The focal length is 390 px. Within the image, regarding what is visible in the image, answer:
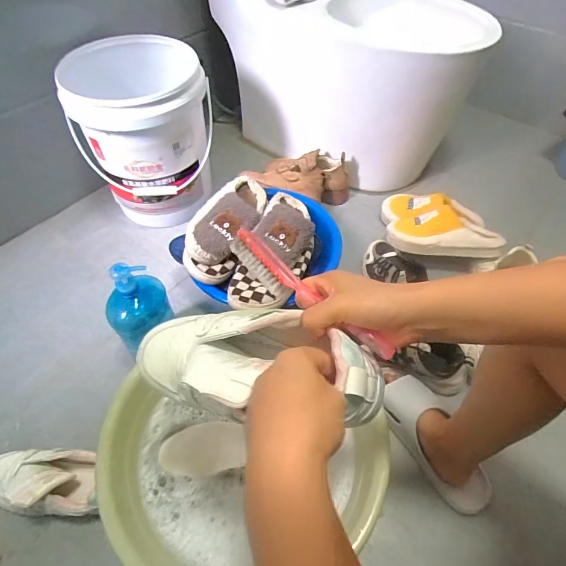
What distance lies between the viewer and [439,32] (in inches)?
40.36

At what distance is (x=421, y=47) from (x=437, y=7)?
0.305 feet

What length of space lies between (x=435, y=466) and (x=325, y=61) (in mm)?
972

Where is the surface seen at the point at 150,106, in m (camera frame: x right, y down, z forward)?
(-0.261, -0.347, 0.765)

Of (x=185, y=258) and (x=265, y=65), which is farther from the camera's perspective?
(x=265, y=65)

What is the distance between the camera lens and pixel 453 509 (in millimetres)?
636

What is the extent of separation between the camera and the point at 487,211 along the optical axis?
112.5 centimetres

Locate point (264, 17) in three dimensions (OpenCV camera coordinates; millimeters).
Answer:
(-46, -639, 934)

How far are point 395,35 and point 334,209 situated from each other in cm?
49.9

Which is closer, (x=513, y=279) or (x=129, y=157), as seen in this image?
(x=513, y=279)

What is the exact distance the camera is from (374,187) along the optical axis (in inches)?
43.41

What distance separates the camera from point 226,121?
126.3 centimetres

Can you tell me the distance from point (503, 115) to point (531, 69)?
0.448ft

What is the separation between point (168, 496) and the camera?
57.6cm

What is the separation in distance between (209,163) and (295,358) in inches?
33.30

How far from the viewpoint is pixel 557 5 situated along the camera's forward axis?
1271mm

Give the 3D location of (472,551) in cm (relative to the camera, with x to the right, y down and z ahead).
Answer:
(29.7, 42.1, 60.9)

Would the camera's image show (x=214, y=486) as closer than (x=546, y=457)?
Yes

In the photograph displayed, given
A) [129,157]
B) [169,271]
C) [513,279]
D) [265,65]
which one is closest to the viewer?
[513,279]

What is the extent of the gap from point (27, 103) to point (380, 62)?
0.785 m

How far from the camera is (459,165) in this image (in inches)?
45.52

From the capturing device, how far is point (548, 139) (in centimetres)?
116.5

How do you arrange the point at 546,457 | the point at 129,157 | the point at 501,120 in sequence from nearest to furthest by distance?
the point at 546,457 < the point at 129,157 < the point at 501,120
